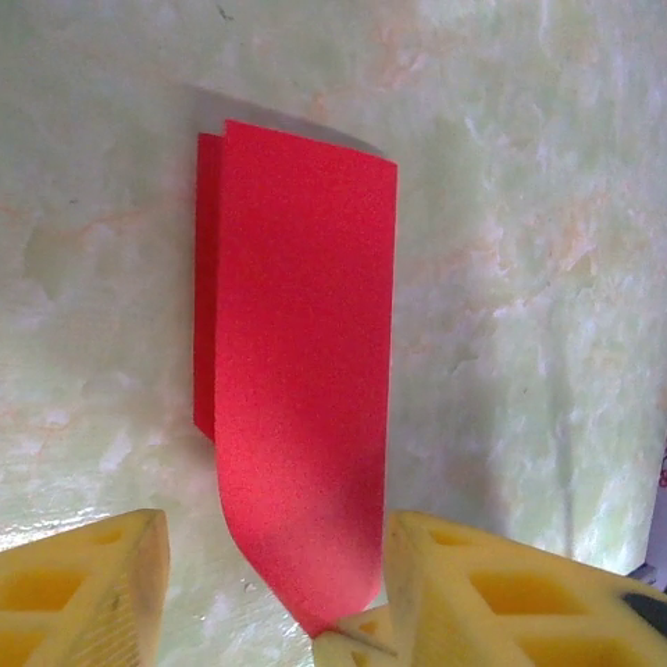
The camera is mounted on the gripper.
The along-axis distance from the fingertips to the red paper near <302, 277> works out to 10.6 cm.
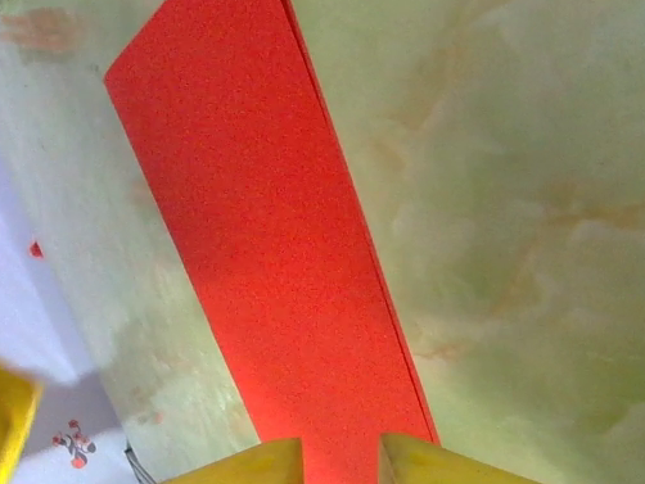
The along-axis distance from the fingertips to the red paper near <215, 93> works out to 7.4 cm.
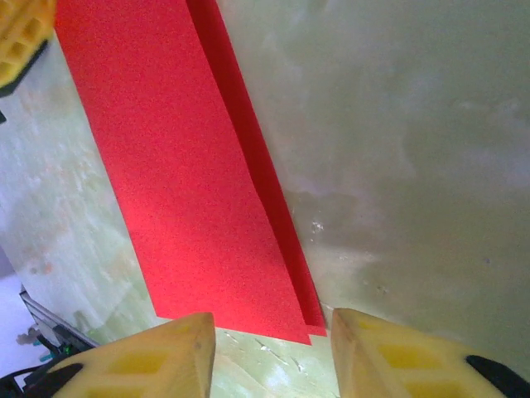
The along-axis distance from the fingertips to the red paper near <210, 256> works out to 4.8 cm.
